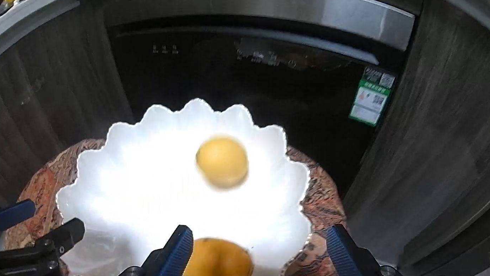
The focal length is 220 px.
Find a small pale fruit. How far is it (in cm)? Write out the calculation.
Location: (221, 158)
Endpoints: (209, 139), (238, 184)
Span in the image = √((238 − 209)² + (184 − 139)²) = 54 px
True span ≈ 6.1 cm
Depth = focal length × true span ÷ span in the image = 220 × 6.1 ÷ 54 = 24.9 cm
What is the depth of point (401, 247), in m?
0.483
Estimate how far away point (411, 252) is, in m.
0.481
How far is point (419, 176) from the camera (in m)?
0.312
